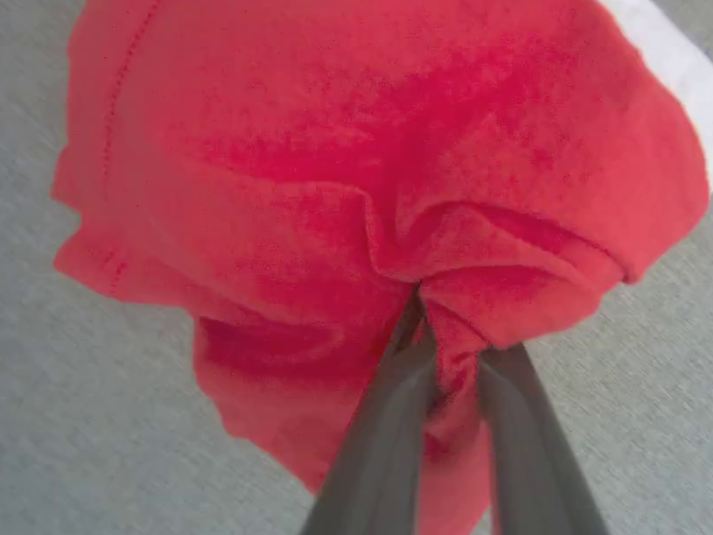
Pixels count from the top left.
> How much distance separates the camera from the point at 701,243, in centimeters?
Somewhere near 15.1cm.
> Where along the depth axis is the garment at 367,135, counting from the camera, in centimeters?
Approximately 11.4cm.
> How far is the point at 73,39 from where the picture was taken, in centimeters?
Depth: 14.8cm.
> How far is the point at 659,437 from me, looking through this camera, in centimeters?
Maybe 15.6cm.
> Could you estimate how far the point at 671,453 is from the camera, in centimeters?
Somewhere near 15.6cm.
